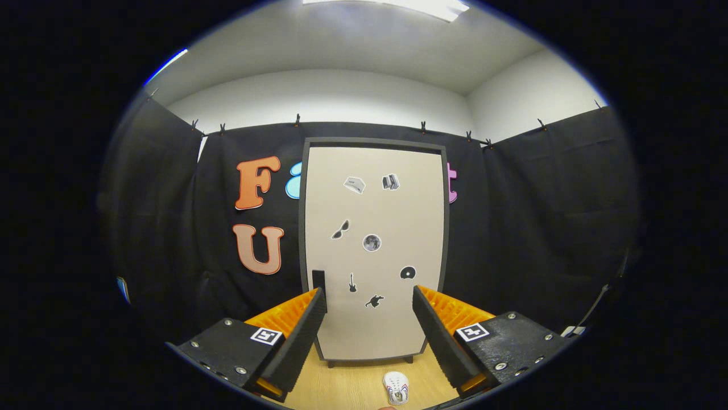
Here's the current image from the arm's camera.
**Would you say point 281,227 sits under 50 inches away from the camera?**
Yes

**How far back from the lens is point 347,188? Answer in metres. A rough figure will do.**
Around 0.42 metres.

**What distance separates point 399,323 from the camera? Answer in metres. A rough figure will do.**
0.42 metres from the camera.

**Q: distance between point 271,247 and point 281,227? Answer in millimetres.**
Around 124 millimetres, point to point.

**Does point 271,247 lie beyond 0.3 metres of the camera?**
Yes

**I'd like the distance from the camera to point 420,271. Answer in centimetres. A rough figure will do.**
The camera is 43 centimetres from point 420,271.

